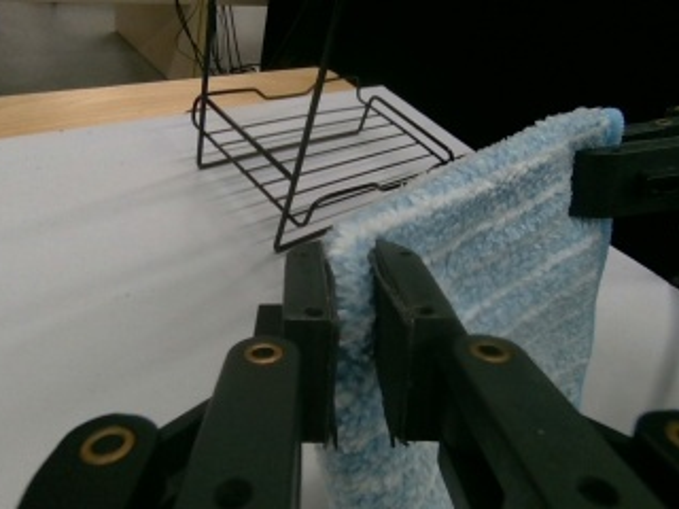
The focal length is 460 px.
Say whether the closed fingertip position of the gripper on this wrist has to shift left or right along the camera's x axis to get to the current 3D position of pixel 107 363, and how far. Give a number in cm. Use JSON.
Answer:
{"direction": "left", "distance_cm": 11.9}

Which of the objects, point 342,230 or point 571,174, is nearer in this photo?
point 342,230

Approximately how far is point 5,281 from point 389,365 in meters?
0.248

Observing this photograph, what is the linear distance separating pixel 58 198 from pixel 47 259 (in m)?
0.057

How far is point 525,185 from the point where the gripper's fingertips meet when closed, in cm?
7.2

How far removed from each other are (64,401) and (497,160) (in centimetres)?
21.2

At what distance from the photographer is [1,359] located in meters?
0.209

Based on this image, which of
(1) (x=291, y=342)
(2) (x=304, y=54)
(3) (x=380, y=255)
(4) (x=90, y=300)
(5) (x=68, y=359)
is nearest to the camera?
(1) (x=291, y=342)

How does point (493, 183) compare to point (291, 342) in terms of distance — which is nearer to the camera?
point (291, 342)

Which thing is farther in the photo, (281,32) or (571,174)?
(281,32)

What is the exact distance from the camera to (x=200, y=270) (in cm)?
29.0

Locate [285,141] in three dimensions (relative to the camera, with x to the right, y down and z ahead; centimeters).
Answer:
(-5.2, -10.8, 43.6)

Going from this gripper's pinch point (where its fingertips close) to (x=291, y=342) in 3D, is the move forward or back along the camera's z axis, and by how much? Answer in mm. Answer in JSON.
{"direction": "back", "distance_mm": 40}

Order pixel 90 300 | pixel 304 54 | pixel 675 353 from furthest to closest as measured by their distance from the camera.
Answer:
pixel 304 54 > pixel 675 353 > pixel 90 300

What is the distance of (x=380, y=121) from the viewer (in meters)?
0.528

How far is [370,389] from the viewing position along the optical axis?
0.308ft

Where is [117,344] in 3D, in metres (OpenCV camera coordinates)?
(-0.118, 0.048, 0.235)

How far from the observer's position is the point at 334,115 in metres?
0.502

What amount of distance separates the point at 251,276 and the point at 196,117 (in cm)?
20.1

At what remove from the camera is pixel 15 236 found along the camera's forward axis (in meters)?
0.262

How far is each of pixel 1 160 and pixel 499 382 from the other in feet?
1.189

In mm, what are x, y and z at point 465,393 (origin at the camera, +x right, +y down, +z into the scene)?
(17, 19, 66)

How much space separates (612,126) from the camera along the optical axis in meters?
0.162

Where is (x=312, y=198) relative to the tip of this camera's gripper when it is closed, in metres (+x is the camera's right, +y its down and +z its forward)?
(-0.022, -0.055, 0.272)

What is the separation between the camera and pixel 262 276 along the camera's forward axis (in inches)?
11.94

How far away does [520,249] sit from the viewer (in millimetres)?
157
